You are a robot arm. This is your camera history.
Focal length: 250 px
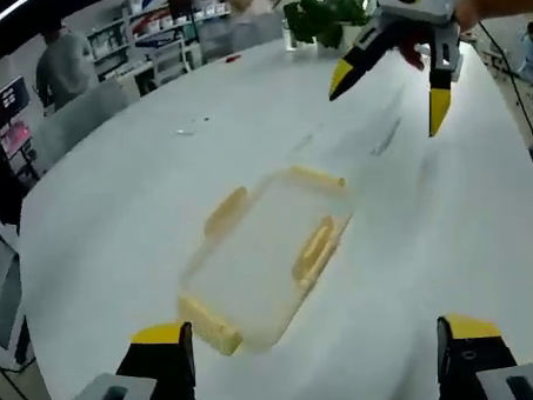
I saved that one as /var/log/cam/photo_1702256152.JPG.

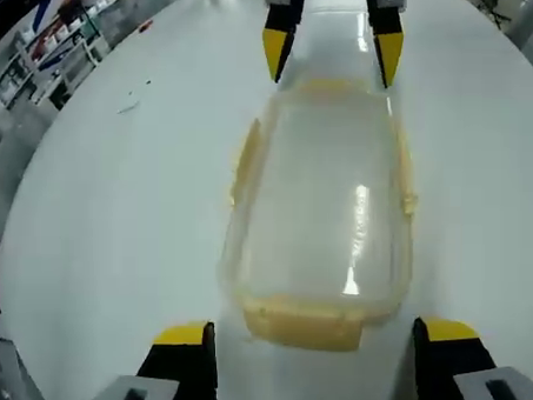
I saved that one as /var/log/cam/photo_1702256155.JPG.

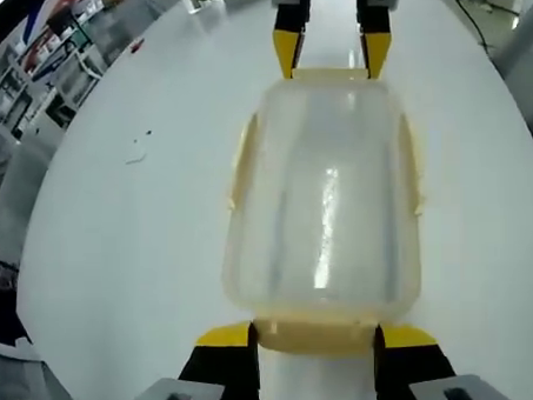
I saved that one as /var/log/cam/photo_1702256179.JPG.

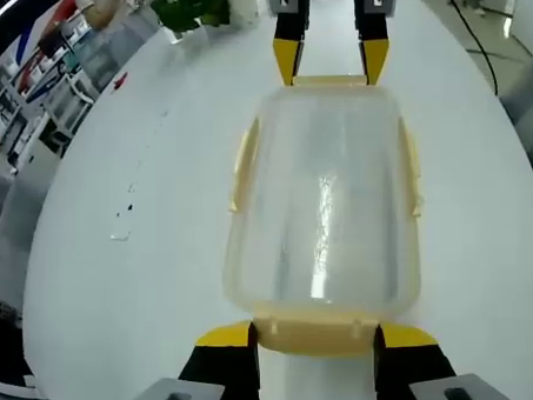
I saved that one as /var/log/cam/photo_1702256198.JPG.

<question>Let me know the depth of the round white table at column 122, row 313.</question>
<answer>Approximately 30 centimeters</answer>
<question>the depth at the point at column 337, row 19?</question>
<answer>Approximately 47 centimeters</answer>
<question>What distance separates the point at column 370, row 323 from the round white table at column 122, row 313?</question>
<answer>Approximately 35 centimeters</answer>
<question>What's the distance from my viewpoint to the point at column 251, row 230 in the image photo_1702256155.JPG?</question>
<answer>Approximately 17 centimeters</answer>
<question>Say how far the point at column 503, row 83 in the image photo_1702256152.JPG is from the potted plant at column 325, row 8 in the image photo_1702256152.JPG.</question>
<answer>Approximately 435 centimeters</answer>
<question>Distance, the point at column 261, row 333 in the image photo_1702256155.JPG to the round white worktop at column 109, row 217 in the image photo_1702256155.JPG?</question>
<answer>Approximately 20 centimeters</answer>
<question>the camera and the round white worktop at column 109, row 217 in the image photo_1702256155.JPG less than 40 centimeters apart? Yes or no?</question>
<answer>Yes</answer>
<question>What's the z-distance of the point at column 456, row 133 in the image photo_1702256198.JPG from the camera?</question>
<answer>Approximately 24 centimeters</answer>
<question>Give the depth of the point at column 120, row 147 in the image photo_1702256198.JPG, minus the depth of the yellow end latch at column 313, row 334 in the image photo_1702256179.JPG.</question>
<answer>38 centimeters</answer>
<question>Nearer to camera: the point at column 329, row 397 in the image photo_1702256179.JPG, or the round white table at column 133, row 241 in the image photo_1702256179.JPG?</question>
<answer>The point at column 329, row 397 in the image photo_1702256179.JPG</answer>
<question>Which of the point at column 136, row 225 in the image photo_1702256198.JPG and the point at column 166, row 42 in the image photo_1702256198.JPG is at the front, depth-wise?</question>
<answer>The point at column 136, row 225 in the image photo_1702256198.JPG</answer>
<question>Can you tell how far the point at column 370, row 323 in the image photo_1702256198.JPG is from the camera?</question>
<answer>Approximately 10 centimeters</answer>
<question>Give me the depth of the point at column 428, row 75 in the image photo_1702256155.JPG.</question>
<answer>Approximately 19 centimeters</answer>
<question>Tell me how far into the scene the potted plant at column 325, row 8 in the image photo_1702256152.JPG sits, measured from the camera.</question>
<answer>Approximately 59 centimeters</answer>
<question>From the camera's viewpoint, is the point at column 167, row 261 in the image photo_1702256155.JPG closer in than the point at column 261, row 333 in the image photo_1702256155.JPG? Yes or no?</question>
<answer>No</answer>
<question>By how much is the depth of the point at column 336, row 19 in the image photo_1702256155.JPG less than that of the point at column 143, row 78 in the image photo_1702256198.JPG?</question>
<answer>36 centimeters</answer>
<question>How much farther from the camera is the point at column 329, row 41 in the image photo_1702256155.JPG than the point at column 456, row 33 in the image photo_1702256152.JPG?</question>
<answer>10 centimeters</answer>
